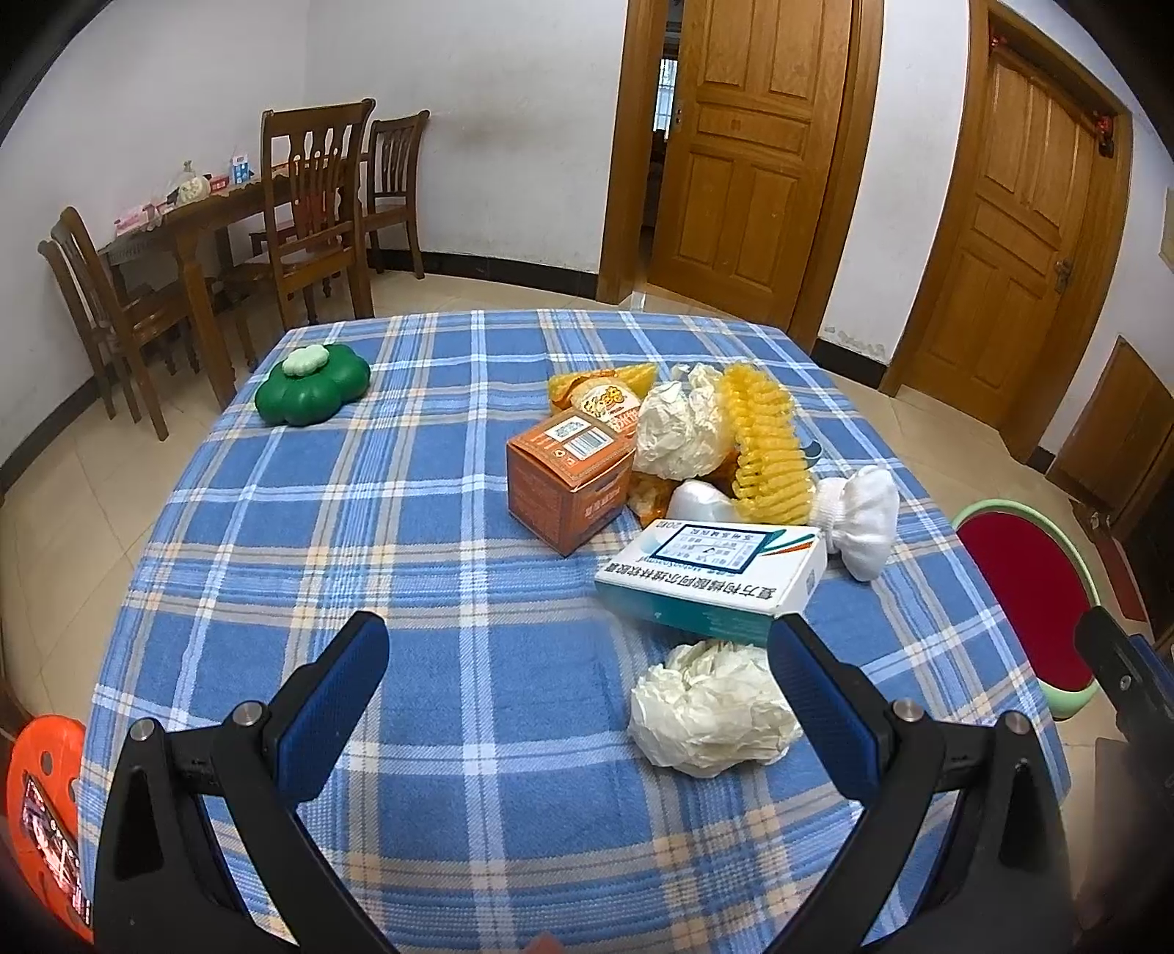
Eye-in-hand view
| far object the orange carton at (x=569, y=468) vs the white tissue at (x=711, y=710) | the orange carton |
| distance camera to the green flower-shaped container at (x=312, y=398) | 10.7 inches |
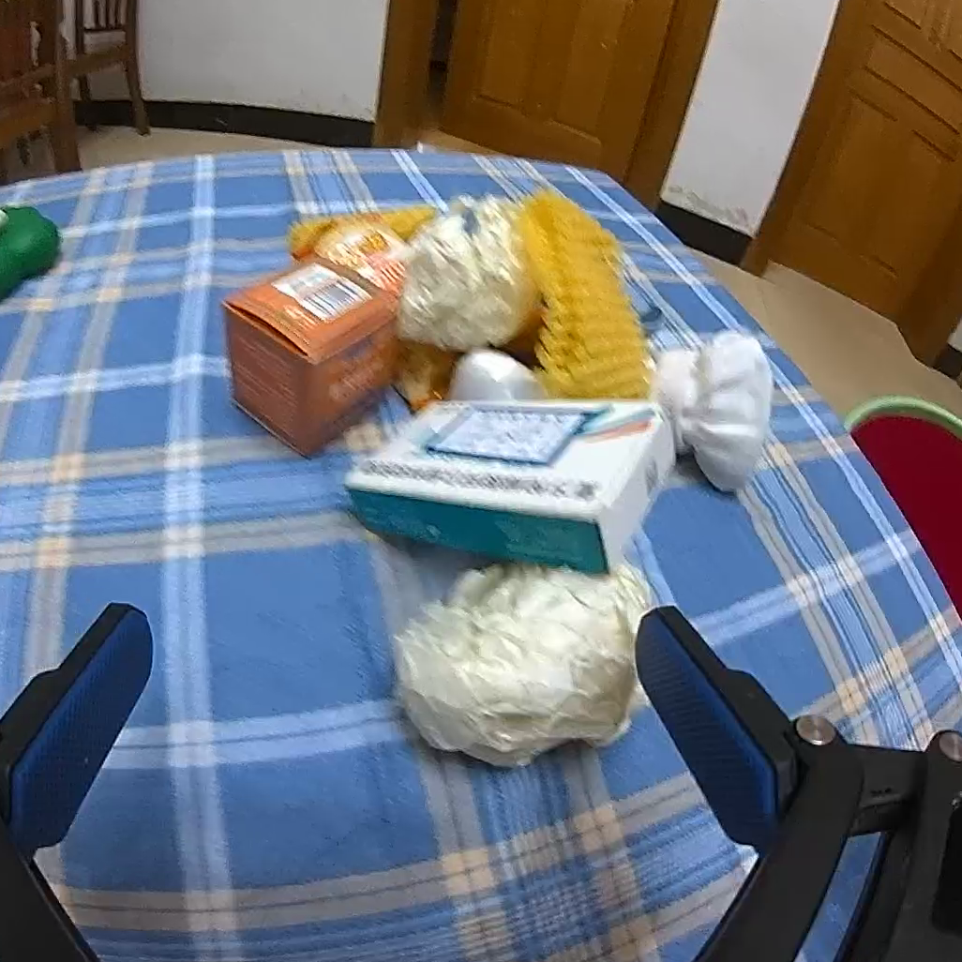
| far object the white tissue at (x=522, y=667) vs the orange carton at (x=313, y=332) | the orange carton |
